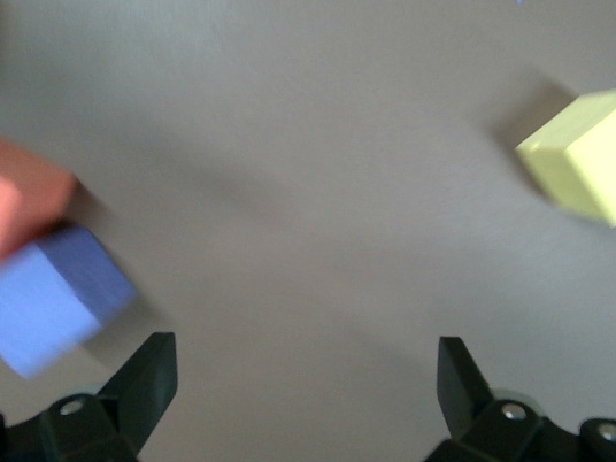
(1) Sweeping a ruler's edge bottom-to-top across the picture, which object does it meet first, the purple block @ (52, 295) or the pink block @ (16, 192)?
Solution: The purple block
(2) Which half, bottom or top, does the purple block @ (52, 295) occupy after the frame is given a three-quarter turn anticlockwise?
Solution: Top
